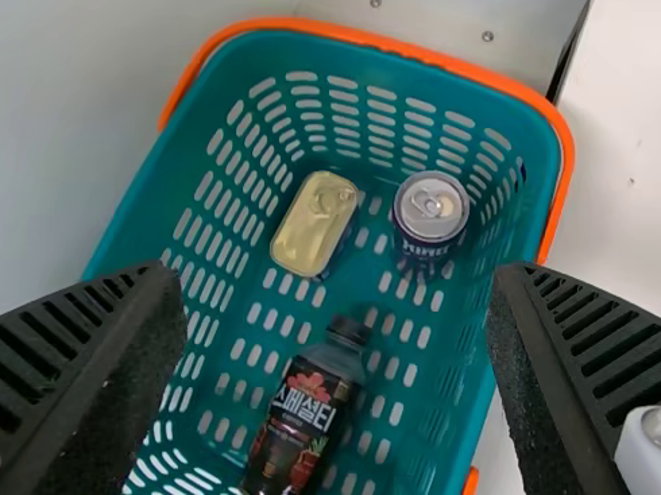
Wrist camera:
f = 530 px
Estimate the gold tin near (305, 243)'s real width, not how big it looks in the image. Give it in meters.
Roughly 0.055 meters.

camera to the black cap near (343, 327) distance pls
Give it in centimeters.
Roughly 45.7 centimeters.

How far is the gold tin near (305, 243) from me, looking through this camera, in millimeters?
Roughly 484 millimeters.

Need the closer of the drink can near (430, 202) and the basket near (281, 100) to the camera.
The drink can.

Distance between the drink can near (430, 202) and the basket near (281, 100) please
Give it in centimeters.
Roughly 16.9 centimeters.

